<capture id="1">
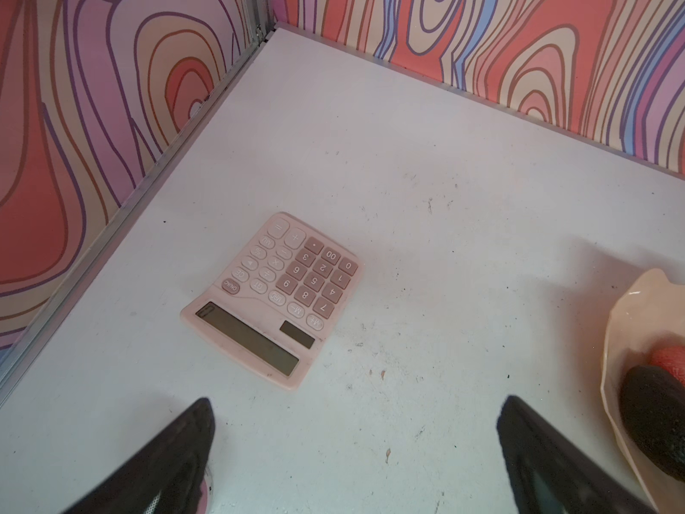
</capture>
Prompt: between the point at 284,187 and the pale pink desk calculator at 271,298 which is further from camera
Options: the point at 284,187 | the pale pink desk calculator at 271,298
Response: the point at 284,187

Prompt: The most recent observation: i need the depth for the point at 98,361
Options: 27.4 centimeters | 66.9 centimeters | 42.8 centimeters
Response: 27.4 centimeters

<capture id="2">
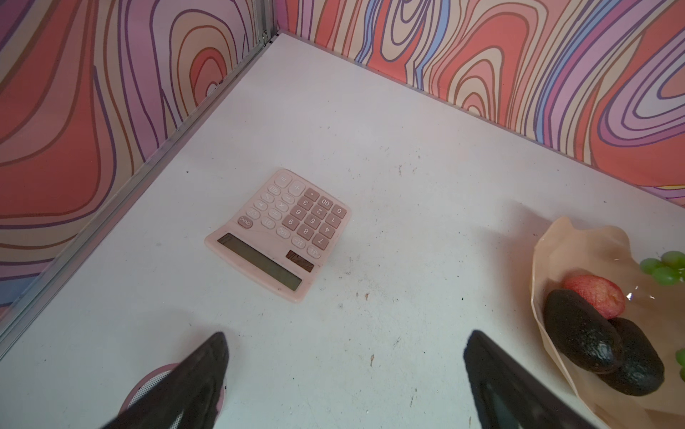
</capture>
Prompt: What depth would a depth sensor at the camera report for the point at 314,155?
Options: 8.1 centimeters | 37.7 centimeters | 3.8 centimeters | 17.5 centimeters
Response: 37.7 centimeters

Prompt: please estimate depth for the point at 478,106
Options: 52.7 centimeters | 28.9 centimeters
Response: 52.7 centimeters

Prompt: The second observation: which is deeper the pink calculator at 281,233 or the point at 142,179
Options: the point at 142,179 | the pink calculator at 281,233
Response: the point at 142,179

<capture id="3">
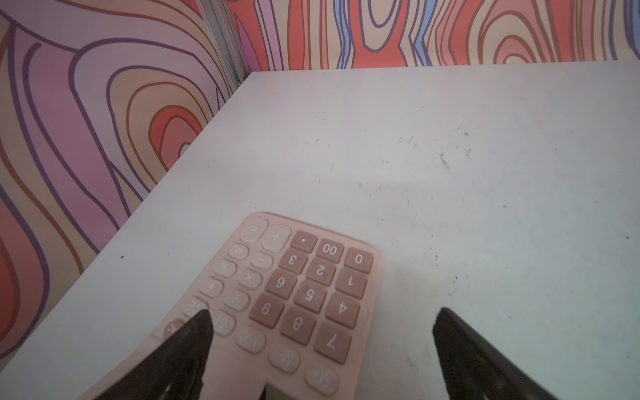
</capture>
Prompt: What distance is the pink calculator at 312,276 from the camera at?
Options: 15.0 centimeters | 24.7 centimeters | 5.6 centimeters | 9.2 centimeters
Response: 15.0 centimeters

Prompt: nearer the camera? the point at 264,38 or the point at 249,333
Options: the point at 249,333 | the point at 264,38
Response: the point at 249,333

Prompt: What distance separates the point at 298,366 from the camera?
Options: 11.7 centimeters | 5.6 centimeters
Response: 11.7 centimeters

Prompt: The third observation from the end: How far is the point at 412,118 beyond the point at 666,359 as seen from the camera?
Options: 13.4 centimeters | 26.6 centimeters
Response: 13.4 centimeters

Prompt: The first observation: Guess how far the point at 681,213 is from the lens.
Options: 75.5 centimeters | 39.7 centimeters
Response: 39.7 centimeters

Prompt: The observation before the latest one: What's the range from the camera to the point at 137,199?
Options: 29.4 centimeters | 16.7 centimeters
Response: 29.4 centimeters

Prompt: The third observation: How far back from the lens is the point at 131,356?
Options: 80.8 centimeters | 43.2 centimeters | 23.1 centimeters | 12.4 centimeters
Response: 12.4 centimeters

